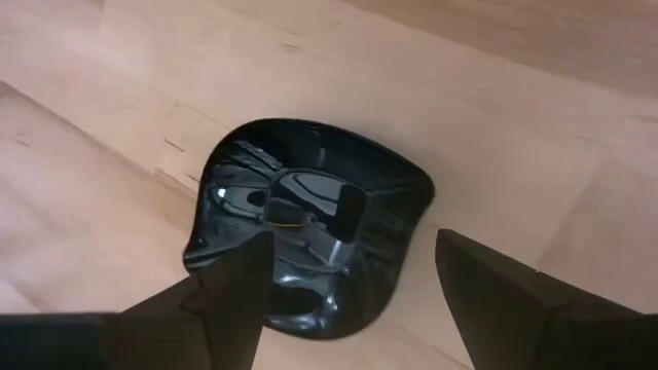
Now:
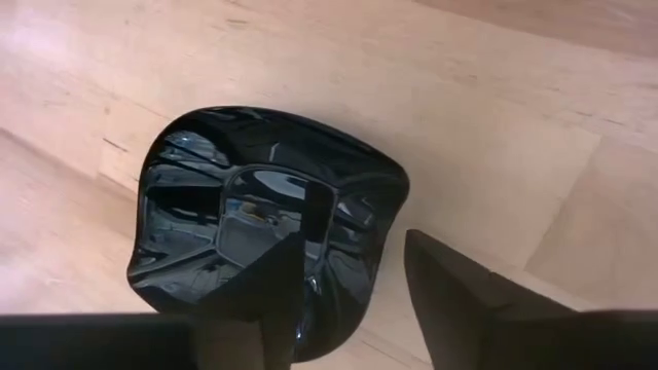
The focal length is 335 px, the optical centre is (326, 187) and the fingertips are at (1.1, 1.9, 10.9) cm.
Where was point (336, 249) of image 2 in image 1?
[366, 245]
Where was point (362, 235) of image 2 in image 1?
[389, 234]
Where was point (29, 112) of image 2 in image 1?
[100, 113]
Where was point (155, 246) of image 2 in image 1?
[209, 234]
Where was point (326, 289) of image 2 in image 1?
[353, 280]
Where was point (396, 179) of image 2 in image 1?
[423, 186]
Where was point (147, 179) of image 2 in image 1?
[210, 175]
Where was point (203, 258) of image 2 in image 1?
[250, 247]
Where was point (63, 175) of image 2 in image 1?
[124, 169]
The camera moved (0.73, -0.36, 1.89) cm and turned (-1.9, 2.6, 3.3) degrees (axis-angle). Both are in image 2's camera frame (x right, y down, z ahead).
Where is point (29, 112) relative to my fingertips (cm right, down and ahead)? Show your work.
Match in image 1: (100, 113)
Lens distortion: small
Without the rotation = (100, 113) rotated by (1.9, -2.6, -3.3) degrees = (71, 113)
Disparity in x = 71 - 29 = 42 px
Pixels from centre = 71 - 326 = -255 px
Depth = (focal length × move right - pixels from centre × move ahead) / disparity = (335 × 0.73 - (-255) × 1.89) / 42 = (244.55 - (-481.95)) / 42 = 726.5 / 42 = 17.3 cm
Right of the camera ≈ -15.5 cm
Down from the camera ≈ -3.9 cm
From the fingertips = (right, down, depth) - fingertips = (-15.5, -3.9, 17.3) - (1.1, 1.9, 10.9) = (-16.6, -5.8, 6.4) cm
Between the fingers? no
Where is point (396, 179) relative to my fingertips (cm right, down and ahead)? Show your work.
Match in image 1: (423, 186)
Lens distortion: small
Without the rotation = (423, 186) rotated by (1.9, -2.6, -3.3) degrees = (406, 170)
Disparity in x = 406 - 396 = 10 px
Pixels from centre = 406 - 326 = 80 px
Depth = (focal length × move right - pixels from centre × move ahead) / disparity = (335 × 0.73 - 80 × 1.89) / 10 = (244.55 - 151.2) / 10 = 93.35 / 10 = 9.3 cm
Right of the camera = (x - centre x) × depth / focal length = (396 - 326) × 9.3 / 335 = 1.9 cm
Down from the camera = (y - centre y) × depth / focal length = (179 - 187) × 9.3 / 335 = -0.2 cm
From the fingertips = (right, down, depth) - fingertips = (1.9, -0.2, 9.3) - (1.1, 1.9, 10.9) = (0.8, -2.1, -1.6) cm
Between the fingers? no
